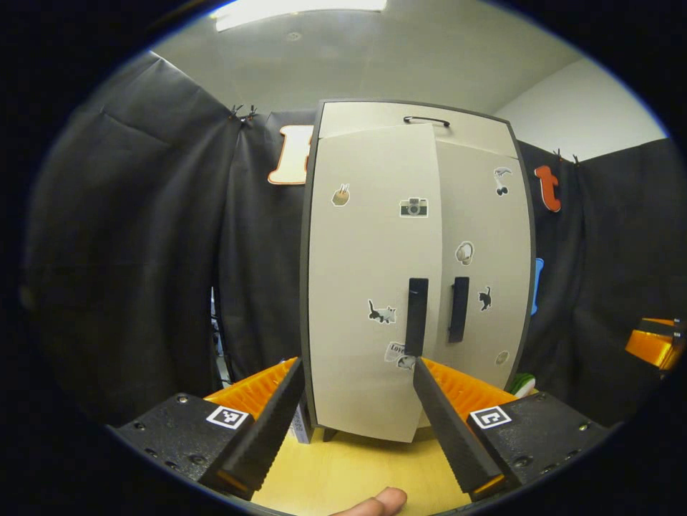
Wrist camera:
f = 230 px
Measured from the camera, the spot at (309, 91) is 1462 millimetres away.
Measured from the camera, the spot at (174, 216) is 535 millimetres away.
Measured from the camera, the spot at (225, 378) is 768 millimetres away.
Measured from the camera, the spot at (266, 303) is 817 millimetres away.
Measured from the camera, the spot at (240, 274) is 800 millimetres away.
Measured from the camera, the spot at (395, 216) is 388 millimetres away.
